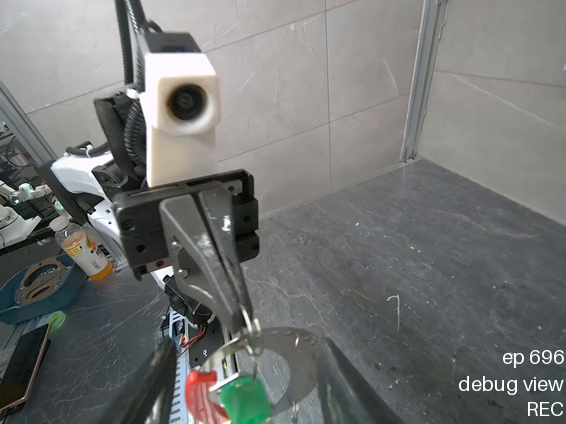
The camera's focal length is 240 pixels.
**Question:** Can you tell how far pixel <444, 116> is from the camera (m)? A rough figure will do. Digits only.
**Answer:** 0.76

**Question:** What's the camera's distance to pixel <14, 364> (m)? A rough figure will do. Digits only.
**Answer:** 0.44

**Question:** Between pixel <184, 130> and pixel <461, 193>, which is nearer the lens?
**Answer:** pixel <184, 130>

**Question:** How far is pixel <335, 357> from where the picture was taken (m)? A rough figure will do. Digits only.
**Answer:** 0.08

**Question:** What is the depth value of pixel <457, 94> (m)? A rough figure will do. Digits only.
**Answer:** 0.72

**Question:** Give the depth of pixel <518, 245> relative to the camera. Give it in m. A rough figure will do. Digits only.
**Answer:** 0.56

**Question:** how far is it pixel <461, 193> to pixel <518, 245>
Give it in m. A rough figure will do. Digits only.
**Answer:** 0.17

